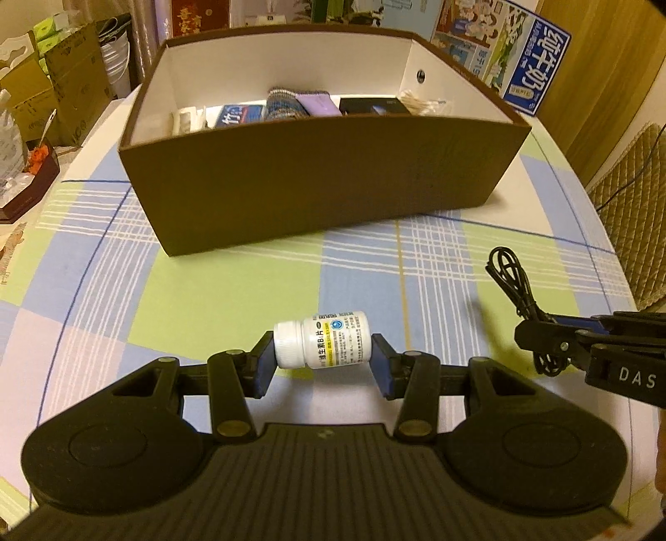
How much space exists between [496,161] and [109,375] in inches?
15.44

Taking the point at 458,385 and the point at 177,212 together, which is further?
the point at 177,212

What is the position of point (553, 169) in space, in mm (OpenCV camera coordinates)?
(398, -166, 408)

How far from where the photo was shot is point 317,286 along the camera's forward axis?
0.255 m

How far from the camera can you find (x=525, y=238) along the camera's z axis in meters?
0.313

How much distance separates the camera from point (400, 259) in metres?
0.278

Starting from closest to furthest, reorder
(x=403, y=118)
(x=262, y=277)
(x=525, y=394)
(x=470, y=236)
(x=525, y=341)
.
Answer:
1. (x=525, y=394)
2. (x=525, y=341)
3. (x=403, y=118)
4. (x=262, y=277)
5. (x=470, y=236)

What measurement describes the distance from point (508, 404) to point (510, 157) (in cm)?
28.2

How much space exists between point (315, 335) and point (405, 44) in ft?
1.411

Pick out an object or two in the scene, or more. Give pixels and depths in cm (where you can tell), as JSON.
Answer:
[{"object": "brown cardboard box", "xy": [316, 183], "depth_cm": 22.8}, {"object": "woven chair", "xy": [629, 196]}, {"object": "white pill bottle", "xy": [325, 346], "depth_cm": 14.1}, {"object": "cable", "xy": [512, 279]}, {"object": "wooden wall", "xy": [616, 75]}]

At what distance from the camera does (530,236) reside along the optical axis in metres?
0.316

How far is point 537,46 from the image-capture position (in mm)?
374

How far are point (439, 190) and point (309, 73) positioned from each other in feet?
0.828

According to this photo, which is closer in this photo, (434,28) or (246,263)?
(246,263)

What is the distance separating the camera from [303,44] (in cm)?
33.1

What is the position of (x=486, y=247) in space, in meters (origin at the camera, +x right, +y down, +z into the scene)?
(0.174, -0.020, 0.299)

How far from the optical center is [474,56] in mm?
439

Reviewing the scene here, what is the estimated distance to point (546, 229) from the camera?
12.85 inches
